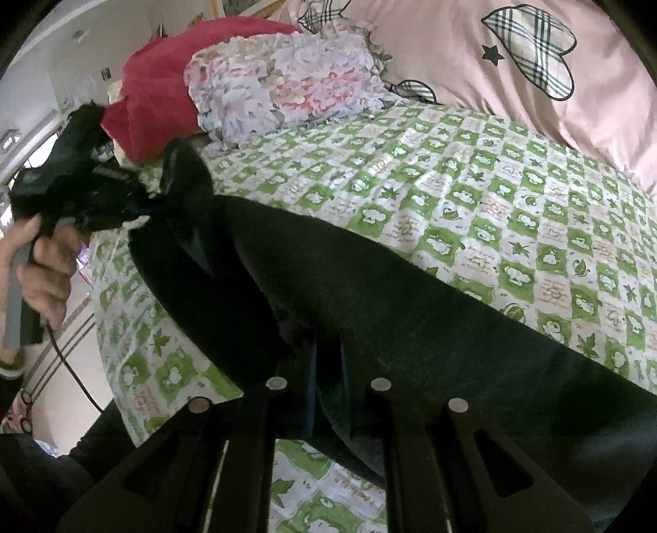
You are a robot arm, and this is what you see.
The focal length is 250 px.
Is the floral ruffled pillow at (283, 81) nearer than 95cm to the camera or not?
Yep
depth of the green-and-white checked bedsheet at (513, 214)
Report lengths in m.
About 0.227m
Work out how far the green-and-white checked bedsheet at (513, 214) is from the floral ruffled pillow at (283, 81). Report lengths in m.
About 0.472m
